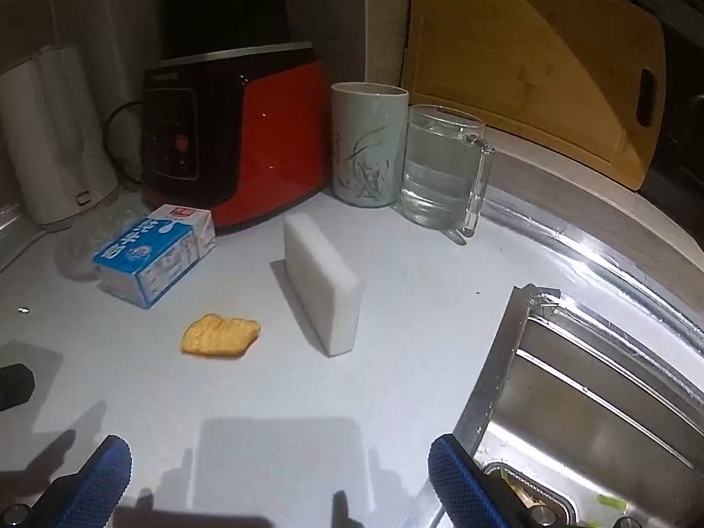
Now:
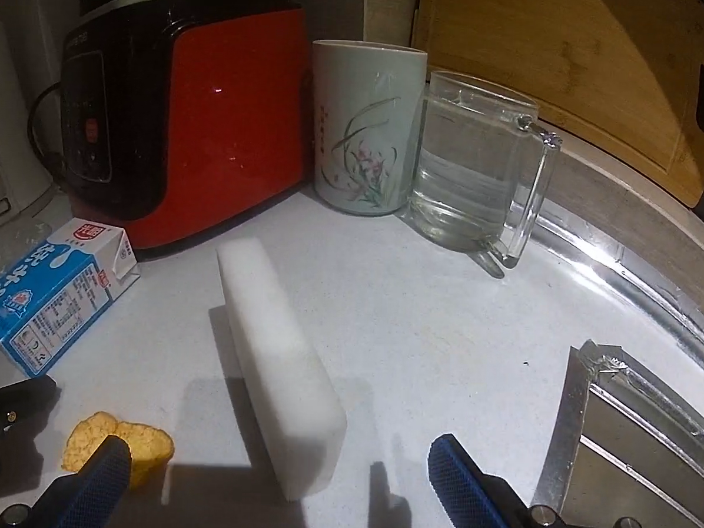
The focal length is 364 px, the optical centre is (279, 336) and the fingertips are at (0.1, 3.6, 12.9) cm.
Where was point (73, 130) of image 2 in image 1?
[160, 142]
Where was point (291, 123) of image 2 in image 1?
[315, 143]
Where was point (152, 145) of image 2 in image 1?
[229, 156]
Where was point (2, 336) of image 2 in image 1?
[133, 271]
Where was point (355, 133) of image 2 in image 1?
[360, 150]
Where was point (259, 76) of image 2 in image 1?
[295, 110]
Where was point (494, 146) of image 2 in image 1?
[455, 154]
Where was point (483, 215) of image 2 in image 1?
[450, 203]
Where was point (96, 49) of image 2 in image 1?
[186, 87]
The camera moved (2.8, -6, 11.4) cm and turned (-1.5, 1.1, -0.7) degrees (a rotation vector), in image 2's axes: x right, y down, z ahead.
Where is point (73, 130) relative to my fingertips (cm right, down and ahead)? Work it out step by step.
In image 1: (160, 142)
Lens distortion: too large to triangulate
Depth by eye ≈ 21.3 cm
Right of the camera ≈ -15.8 cm
Down from the camera ≈ -15.8 cm
From the fingertips = (right, down, depth) − fingertips = (-15.8, -15.8, 21.3) − (0.1, 3.6, 12.9) = (-15.9, -19.4, 8.4) cm
Between the fingers? no
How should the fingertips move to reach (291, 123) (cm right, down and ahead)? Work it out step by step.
In image 1: (315, 143)
Lens distortion: too large to triangulate
Depth by eye ≈ 25.0 cm
Right of the camera ≈ 0.9 cm
Down from the camera ≈ -16.7 cm
From the fingertips = (right, down, depth) − fingertips = (0.9, -16.7, 25.0) − (0.1, 3.6, 12.9) = (0.8, -20.3, 12.1) cm
Between the fingers? no
